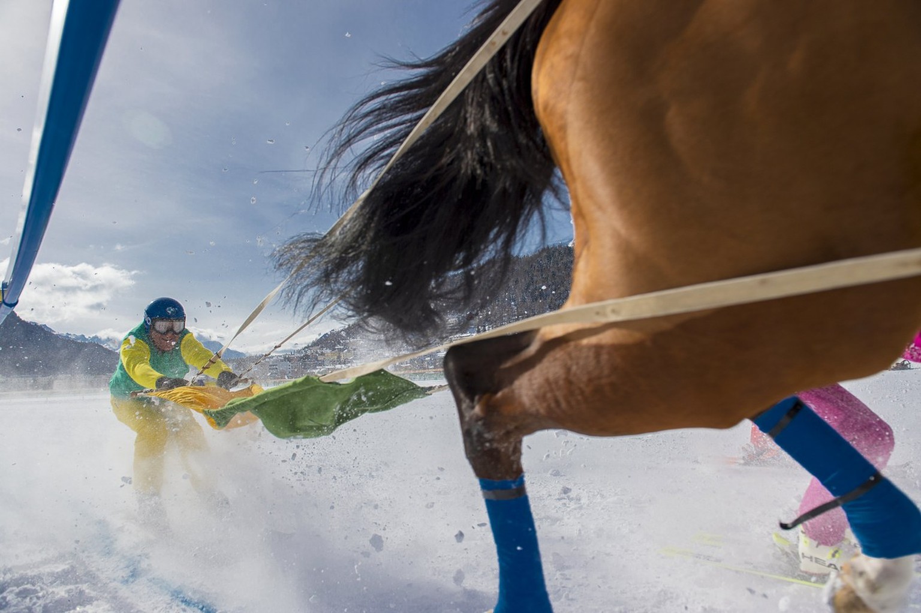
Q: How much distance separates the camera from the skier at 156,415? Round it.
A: 4.2 meters
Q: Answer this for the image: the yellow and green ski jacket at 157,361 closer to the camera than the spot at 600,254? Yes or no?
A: no
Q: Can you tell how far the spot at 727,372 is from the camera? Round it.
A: 1.3 meters
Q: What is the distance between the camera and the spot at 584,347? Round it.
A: 1.4 meters
